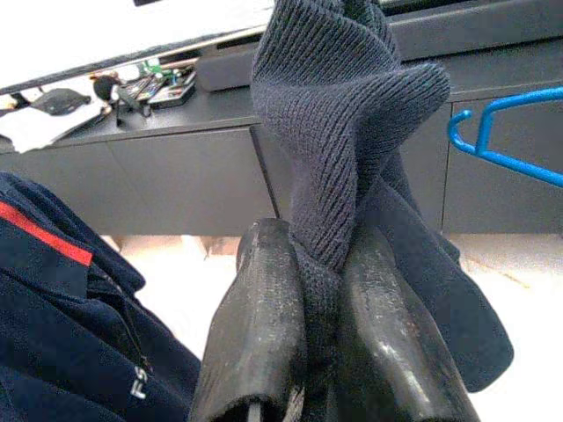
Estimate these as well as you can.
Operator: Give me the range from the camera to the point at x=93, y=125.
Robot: approx. 0.897 m
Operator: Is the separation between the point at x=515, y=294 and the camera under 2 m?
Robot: yes
